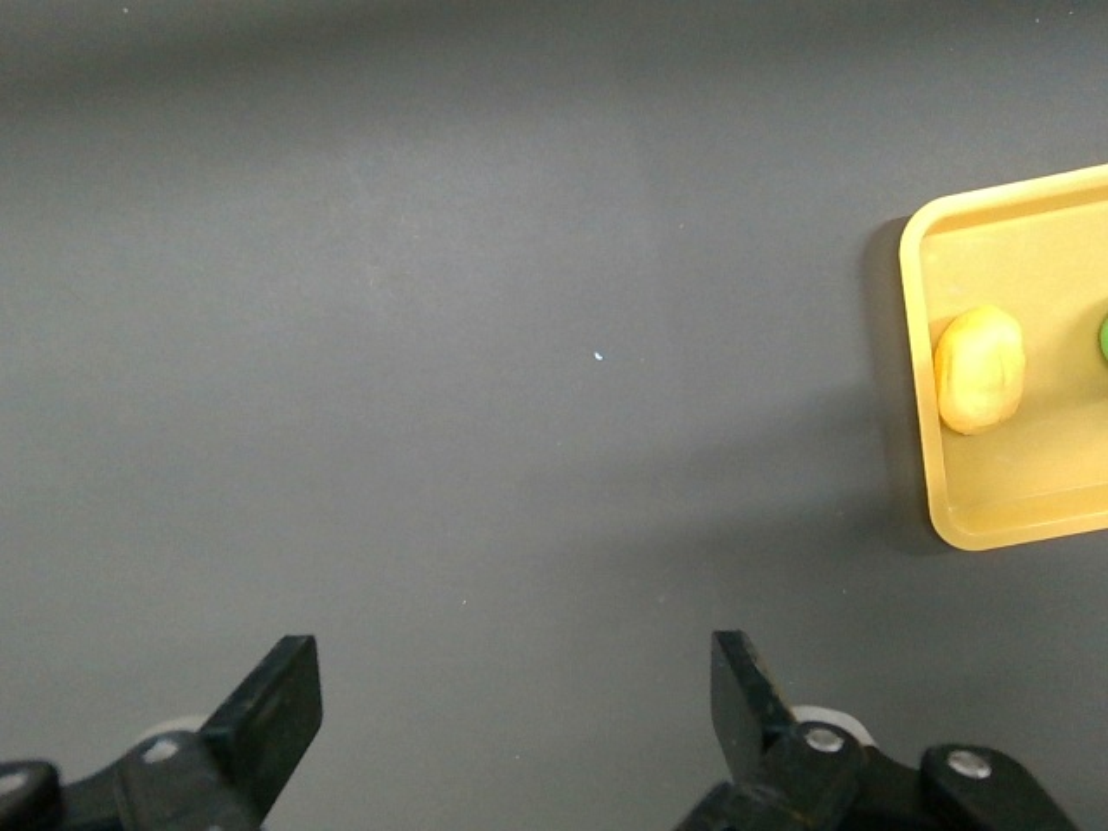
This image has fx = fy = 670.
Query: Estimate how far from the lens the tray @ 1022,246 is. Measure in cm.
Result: approximately 49.2 cm
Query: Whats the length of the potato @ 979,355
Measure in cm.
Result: approximately 8.4 cm
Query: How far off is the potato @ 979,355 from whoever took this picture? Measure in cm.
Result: approximately 45.9 cm
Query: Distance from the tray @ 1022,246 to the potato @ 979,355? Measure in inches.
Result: approximately 4.1 in
